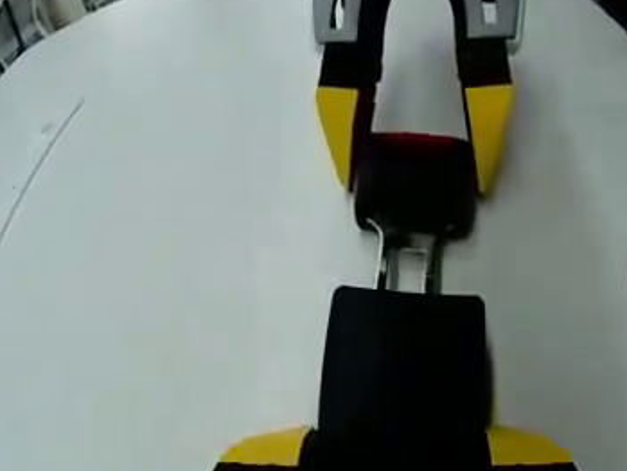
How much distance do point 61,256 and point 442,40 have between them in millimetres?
313

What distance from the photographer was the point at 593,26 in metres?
0.26

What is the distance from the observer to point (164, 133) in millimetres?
249

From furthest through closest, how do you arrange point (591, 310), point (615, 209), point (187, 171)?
point (187, 171) → point (615, 209) → point (591, 310)

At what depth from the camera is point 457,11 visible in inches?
5.79

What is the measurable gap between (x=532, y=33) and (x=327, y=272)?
27.9cm

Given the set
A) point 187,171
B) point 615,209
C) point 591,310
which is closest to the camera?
point 591,310

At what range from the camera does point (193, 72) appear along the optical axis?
294 millimetres

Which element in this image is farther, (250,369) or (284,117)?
(284,117)

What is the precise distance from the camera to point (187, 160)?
22.5cm

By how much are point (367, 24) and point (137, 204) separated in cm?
16.2

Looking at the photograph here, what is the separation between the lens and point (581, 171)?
0.17 metres

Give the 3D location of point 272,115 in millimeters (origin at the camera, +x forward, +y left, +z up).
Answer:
(233, 28, 75)

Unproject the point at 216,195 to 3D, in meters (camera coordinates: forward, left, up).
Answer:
(0.203, 0.053, 0.022)

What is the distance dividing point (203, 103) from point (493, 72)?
0.20 meters

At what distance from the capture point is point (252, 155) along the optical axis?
8.46 inches

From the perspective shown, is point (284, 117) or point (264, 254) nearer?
point (264, 254)

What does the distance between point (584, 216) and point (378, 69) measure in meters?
0.13

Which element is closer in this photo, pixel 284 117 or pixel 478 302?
pixel 478 302

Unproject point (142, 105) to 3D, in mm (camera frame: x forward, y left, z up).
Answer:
(283, 146, 106)

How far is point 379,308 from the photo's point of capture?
11.2 centimetres

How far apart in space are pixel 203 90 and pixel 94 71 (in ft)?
0.74

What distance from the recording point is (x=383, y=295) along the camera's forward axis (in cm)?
11.5
